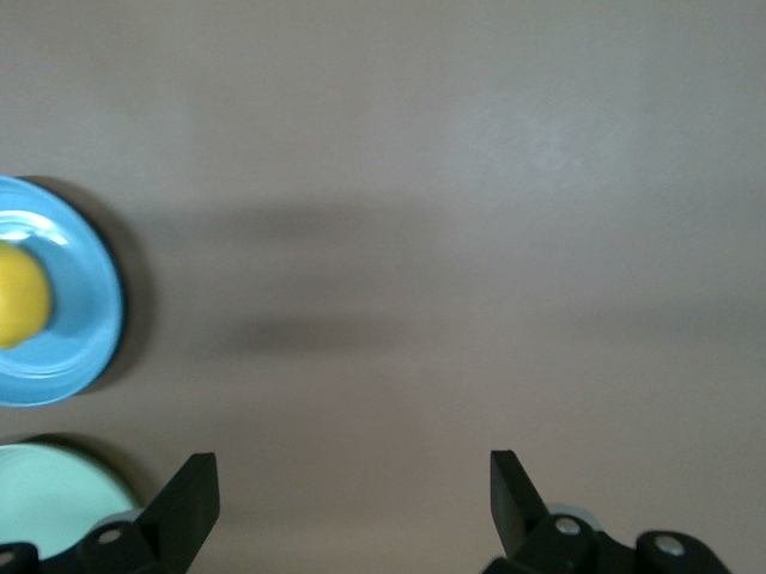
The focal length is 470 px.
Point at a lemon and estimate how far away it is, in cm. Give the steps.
Pixel: (25, 289)
Edges: (25, 251), (25, 339)
Span in the image = 339 - 251 = 88 px
Actual span ~ 7.0 cm
Depth = focal length * actual span / span in the image = 470 * 7.0 / 88 = 37.4 cm
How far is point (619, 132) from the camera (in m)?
0.35
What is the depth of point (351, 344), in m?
0.40
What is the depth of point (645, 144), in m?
0.35
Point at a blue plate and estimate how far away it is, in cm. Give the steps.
Pixel: (56, 361)
Edges: (61, 200), (61, 398)
Span in the image = 398 - 200 = 198 px
Actual span ~ 17.2 cm
Depth = focal length * actual span / span in the image = 470 * 17.2 / 198 = 40.8 cm
